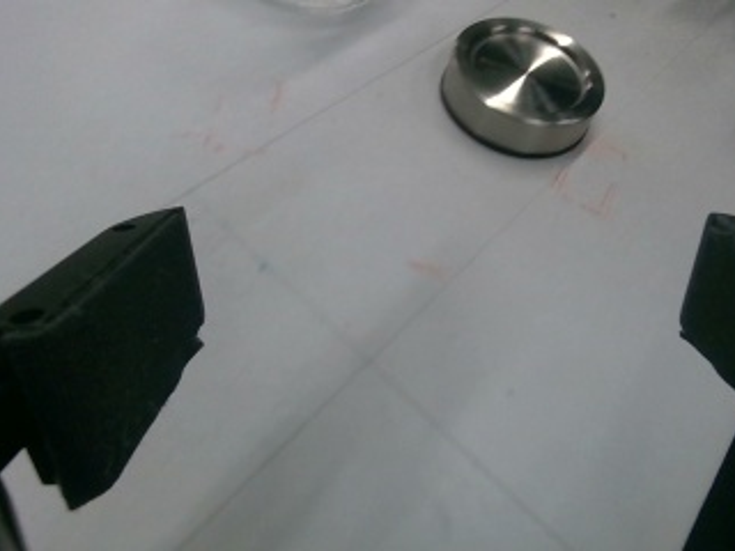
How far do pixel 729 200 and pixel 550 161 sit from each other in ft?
0.287

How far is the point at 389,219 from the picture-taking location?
19.1 centimetres

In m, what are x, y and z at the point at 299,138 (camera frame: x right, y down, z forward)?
(-0.027, -0.056, 0.207)

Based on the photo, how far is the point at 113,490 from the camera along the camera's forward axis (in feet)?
0.449

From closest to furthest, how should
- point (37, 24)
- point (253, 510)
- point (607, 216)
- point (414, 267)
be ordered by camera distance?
point (253, 510) → point (414, 267) → point (607, 216) → point (37, 24)

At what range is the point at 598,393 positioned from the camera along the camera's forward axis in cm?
16.2

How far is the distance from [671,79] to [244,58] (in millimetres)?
223

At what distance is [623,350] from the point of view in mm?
172

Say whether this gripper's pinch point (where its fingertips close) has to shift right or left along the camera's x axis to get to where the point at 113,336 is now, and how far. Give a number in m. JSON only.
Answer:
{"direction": "left", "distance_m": 0.048}

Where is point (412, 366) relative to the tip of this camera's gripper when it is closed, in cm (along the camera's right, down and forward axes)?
(0.1, 3.4, 5.5)

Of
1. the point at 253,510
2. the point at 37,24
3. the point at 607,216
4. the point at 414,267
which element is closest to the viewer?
the point at 253,510

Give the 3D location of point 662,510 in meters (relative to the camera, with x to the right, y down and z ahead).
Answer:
(0.091, 0.072, 0.145)

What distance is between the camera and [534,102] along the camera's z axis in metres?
0.207

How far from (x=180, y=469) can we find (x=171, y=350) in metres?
0.075

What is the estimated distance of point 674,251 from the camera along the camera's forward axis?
7.76 inches

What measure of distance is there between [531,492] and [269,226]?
4.90 inches

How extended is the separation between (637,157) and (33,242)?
0.245 metres

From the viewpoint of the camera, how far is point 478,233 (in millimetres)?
192

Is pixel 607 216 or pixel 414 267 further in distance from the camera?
pixel 607 216

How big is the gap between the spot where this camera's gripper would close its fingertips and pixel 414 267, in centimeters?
7.4

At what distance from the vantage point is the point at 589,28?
10.67 inches

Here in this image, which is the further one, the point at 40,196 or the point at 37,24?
the point at 37,24

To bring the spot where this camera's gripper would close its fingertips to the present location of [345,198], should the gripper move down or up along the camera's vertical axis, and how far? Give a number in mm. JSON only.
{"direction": "up", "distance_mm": 25}

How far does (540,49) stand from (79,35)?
20.5cm

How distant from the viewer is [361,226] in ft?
0.617

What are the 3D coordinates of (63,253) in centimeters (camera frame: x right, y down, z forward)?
(-9.9, -0.7, 17.1)

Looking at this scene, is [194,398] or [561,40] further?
[561,40]
